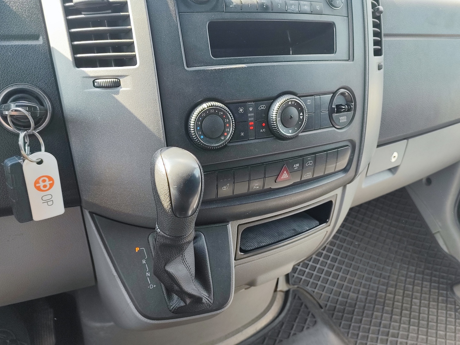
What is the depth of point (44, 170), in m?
0.287
